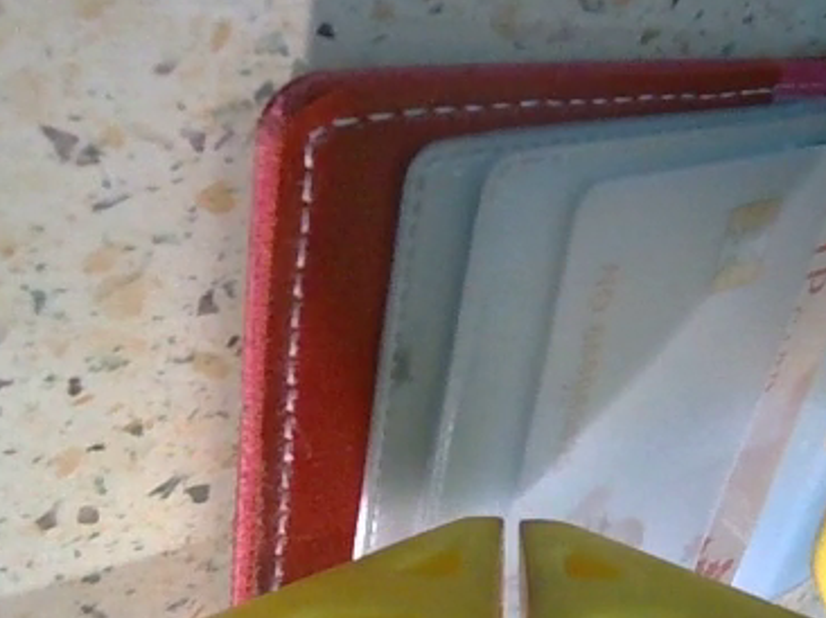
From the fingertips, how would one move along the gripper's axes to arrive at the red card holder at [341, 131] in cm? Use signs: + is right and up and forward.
(-1.4, 4.9, -0.2)
